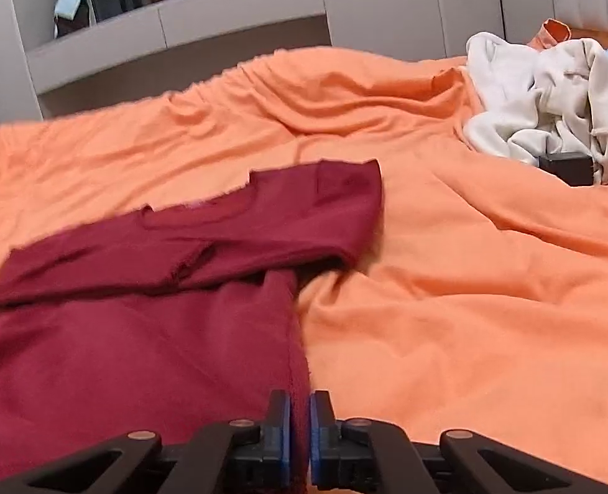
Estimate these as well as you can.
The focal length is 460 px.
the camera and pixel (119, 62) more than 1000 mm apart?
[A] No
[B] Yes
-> B
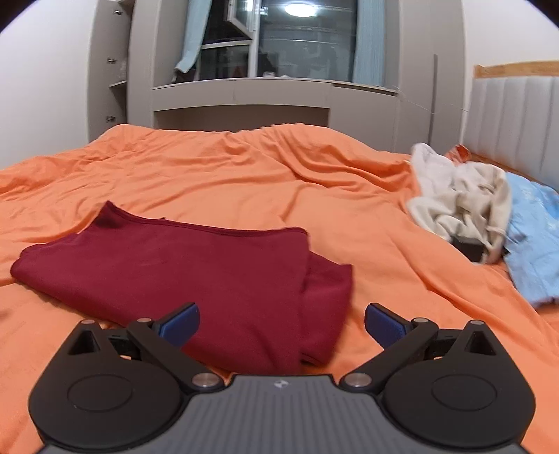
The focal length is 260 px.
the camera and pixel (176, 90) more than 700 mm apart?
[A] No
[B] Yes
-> B
